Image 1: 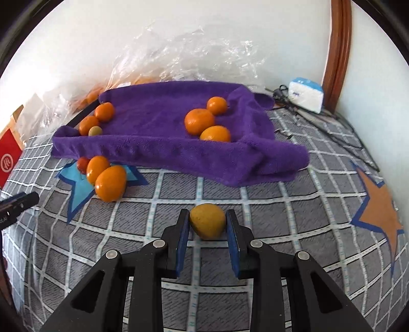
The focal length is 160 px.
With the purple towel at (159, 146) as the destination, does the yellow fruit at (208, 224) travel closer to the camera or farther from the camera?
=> Farther.
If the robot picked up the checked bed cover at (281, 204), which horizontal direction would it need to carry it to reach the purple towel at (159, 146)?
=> Left.
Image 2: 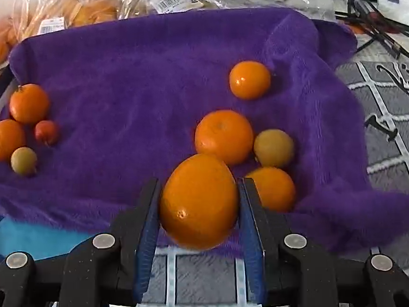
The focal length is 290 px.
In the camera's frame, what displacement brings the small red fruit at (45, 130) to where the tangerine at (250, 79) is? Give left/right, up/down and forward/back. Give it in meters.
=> 0.173 m to the right, 0.041 m up, 0.008 m back.
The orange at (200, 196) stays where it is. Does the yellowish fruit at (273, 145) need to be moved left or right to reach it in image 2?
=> Left.
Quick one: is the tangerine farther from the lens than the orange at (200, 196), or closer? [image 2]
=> Farther.
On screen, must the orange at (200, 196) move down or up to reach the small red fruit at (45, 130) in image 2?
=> Up.
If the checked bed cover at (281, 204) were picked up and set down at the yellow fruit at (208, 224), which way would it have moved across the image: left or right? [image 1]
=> Left.
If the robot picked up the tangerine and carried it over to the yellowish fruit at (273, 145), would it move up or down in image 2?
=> Down.
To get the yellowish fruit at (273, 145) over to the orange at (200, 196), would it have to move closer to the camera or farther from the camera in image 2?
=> Closer.
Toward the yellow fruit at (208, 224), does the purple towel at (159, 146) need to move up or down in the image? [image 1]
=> Down.
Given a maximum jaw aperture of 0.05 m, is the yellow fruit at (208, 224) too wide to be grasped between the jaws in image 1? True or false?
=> False.
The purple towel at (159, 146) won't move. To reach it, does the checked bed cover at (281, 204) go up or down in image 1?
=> Up.
